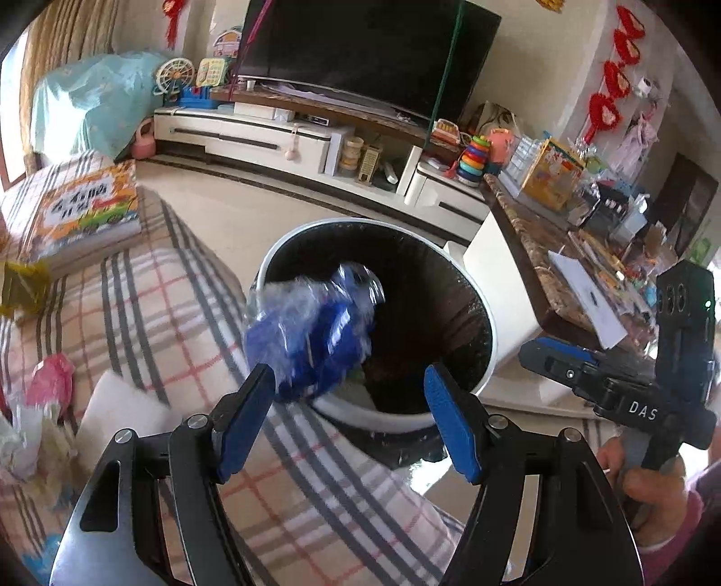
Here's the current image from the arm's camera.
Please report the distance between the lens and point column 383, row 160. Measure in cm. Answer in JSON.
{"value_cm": 132.4}
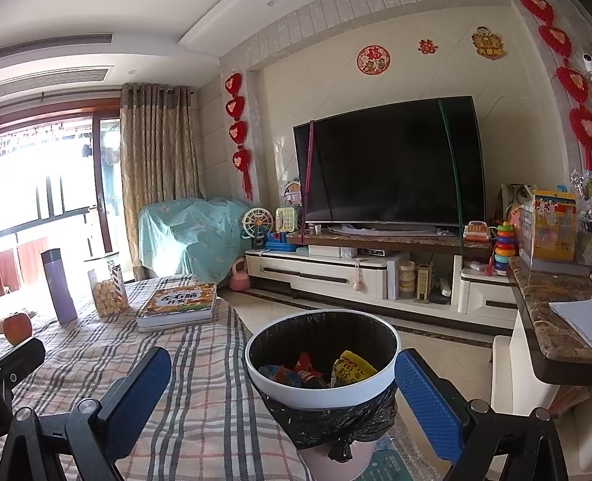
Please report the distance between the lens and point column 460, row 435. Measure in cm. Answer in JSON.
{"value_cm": 5.1}
